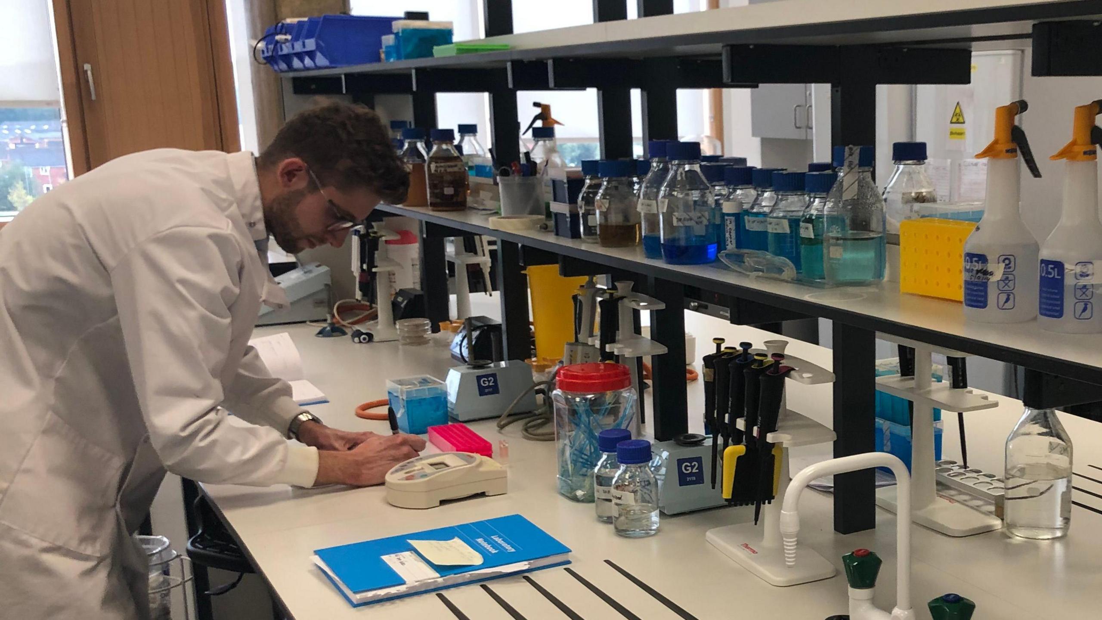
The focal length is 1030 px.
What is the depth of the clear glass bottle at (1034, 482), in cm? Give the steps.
Edge pixels: (1038, 409), (1038, 540)
Actual size ≈ 21.3 cm
Apparent size = 540 - 409 = 131 px
Distance from the camera = focal length · actual size / apparent size = 1030 · 21.3 / 131 = 167.5 cm
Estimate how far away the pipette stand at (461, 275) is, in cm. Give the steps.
Edge pixels: (460, 237), (472, 316)
Actual size ≈ 27.5 cm
Apparent size = √((472 - 460)² + (316 - 237)²) = 80 px
Distance from the camera = focal length · actual size / apparent size = 1030 · 27.5 / 80 = 354.1 cm
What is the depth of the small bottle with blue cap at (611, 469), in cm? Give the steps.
Edge pixels: (618, 428), (598, 520)
Actual size ≈ 16.6 cm
Apparent size = √((618 - 598)² + (520 - 428)²) = 94 px
Distance from the camera = focal length · actual size / apparent size = 1030 · 16.6 / 94 = 181.9 cm
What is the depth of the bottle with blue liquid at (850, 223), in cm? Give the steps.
Edge pixels: (855, 145), (854, 284)
Actual size ≈ 20.9 cm
Apparent size = √((855 - 854)² + (284 - 145)²) = 139 px
Distance from the camera = focal length · actual size / apparent size = 1030 · 20.9 / 139 = 154.9 cm
